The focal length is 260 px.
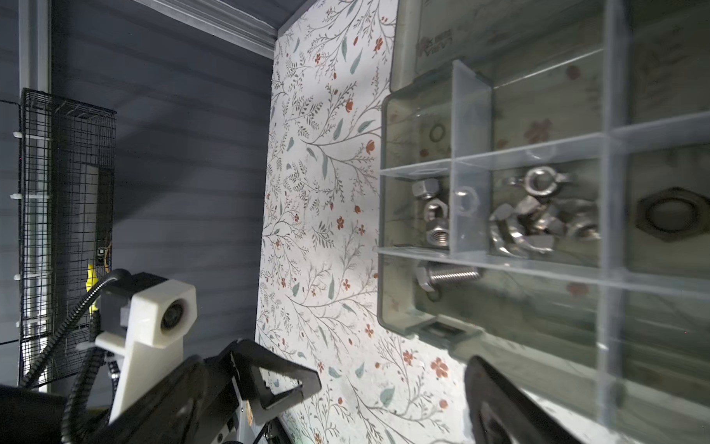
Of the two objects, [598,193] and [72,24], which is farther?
[72,24]

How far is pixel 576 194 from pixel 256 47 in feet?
2.192

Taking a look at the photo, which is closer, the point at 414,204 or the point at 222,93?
the point at 414,204

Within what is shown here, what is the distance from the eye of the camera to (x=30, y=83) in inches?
14.11

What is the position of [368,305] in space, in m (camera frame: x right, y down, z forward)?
(0.014, 0.096, 0.323)

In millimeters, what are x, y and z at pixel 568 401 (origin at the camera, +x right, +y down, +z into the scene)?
(110, 87, 145)

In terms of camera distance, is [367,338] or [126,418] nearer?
[126,418]

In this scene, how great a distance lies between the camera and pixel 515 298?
20.4cm

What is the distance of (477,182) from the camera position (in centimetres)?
20.0

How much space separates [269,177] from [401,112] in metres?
0.380

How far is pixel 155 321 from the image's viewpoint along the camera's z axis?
0.482 ft

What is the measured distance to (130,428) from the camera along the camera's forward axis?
0.195 feet

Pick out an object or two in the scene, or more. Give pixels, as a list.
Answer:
- large black nut (672, 215)

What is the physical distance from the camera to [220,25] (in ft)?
1.755

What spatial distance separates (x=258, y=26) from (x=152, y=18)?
202 millimetres

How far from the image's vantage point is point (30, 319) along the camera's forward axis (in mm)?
398

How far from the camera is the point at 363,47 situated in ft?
1.105

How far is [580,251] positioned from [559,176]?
0.151 feet
